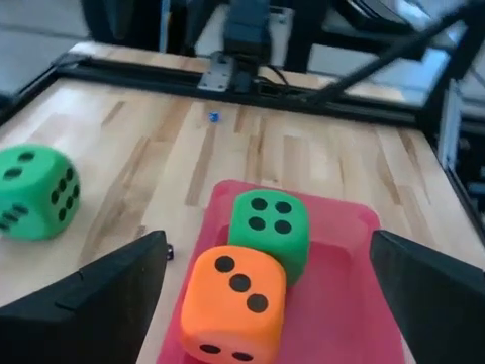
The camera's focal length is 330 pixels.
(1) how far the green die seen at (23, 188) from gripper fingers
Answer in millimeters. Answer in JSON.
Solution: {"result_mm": 309}
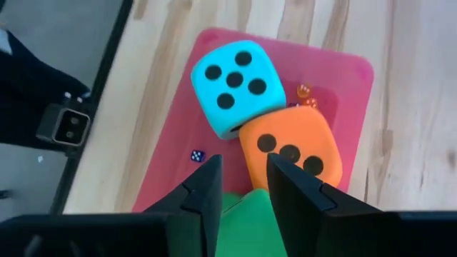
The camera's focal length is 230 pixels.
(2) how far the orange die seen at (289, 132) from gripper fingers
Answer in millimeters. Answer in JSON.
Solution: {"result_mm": 107}
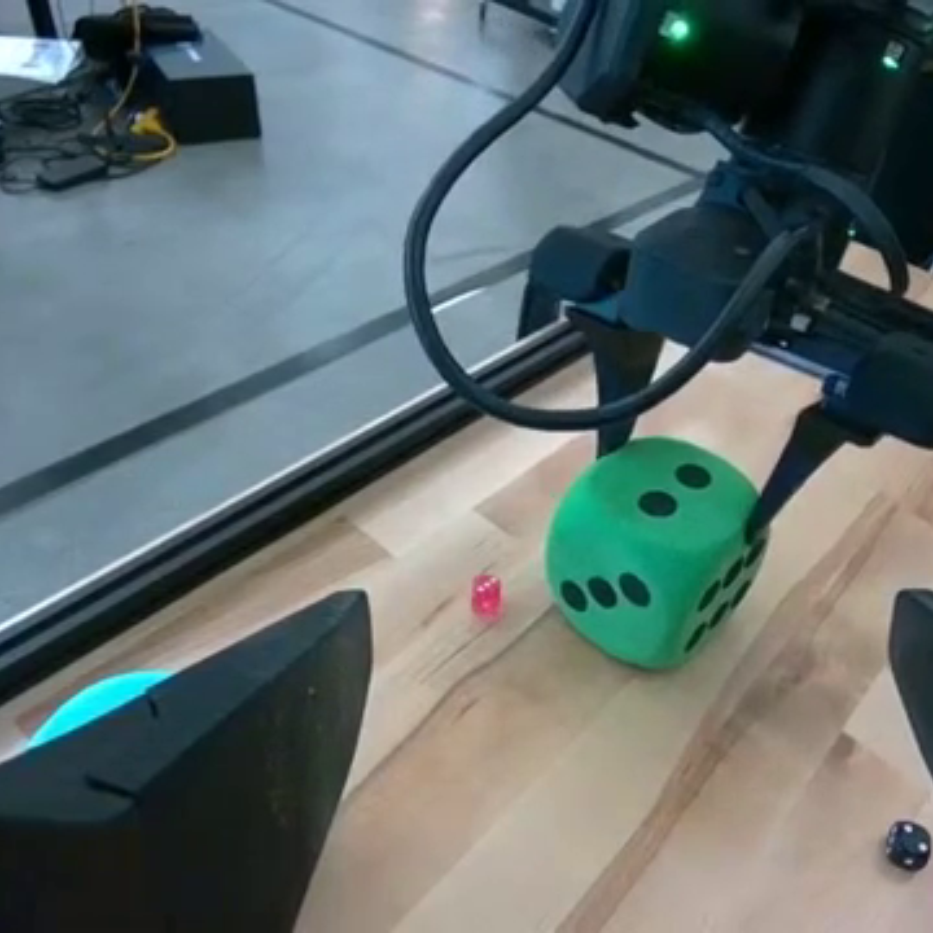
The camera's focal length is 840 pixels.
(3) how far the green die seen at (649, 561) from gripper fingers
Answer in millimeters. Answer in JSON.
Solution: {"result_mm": 243}
